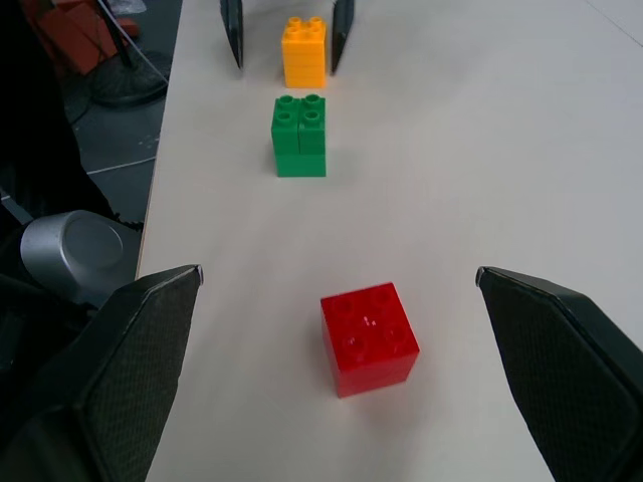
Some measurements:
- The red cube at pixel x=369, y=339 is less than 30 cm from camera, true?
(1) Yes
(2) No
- 1
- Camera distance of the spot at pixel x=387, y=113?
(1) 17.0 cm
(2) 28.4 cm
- 2
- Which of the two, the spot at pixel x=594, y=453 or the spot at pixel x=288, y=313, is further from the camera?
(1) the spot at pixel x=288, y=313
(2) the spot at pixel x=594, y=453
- 1
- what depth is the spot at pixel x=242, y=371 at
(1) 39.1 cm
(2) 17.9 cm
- 2
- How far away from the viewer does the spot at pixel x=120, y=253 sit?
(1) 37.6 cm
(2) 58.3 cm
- 1
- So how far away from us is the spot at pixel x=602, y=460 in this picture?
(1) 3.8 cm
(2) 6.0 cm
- 2
